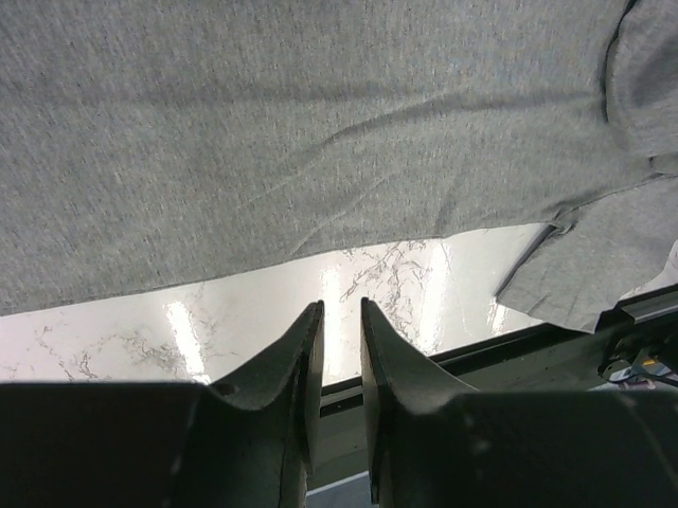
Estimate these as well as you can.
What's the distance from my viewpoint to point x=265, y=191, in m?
Looks like 0.229 m.
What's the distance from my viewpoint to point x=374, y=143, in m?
0.235 m or so.
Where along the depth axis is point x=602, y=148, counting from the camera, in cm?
Close to 30.3 cm.
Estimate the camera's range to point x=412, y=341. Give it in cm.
Somewhere near 36.0 cm.
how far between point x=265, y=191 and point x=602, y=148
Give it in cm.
24.9 cm
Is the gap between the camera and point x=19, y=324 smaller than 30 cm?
yes
